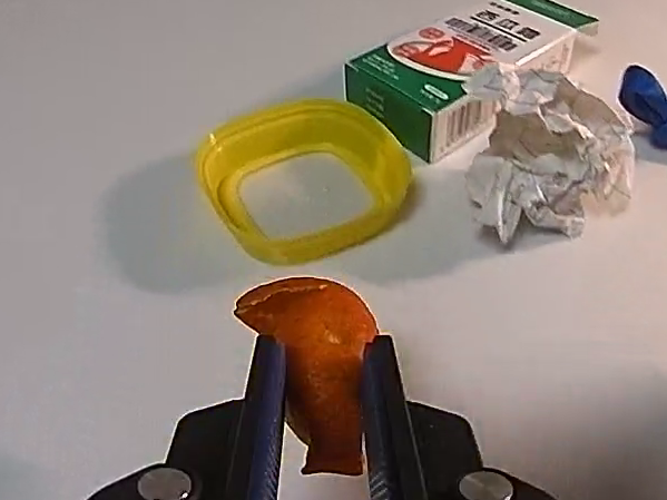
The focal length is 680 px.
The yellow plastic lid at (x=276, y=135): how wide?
7.2 cm

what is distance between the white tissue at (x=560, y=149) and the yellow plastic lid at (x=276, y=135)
11.1 cm

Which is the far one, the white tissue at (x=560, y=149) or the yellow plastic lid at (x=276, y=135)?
The yellow plastic lid

